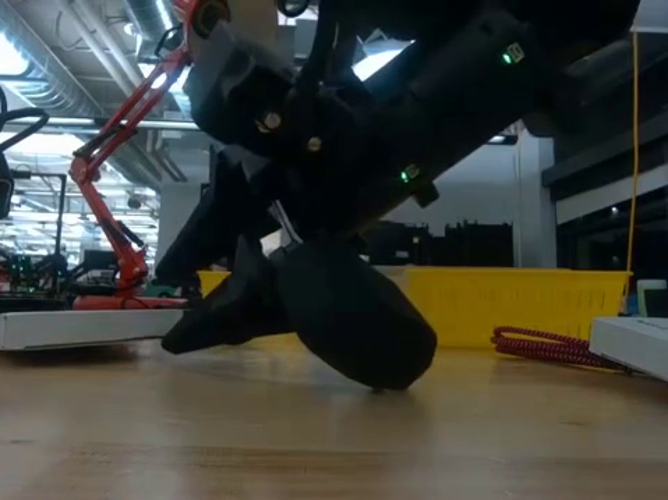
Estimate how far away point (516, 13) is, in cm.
21.5
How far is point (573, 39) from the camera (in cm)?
20.7
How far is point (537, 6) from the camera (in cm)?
20.6
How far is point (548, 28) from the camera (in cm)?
20.8
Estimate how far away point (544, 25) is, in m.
0.208
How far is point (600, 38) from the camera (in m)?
0.210
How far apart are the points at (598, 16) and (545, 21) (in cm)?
2.3
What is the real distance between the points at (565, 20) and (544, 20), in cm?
0.8
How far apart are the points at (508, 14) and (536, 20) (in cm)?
1.5
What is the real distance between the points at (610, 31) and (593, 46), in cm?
0.8
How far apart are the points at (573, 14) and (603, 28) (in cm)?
1.6
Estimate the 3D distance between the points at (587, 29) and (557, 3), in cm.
2.1
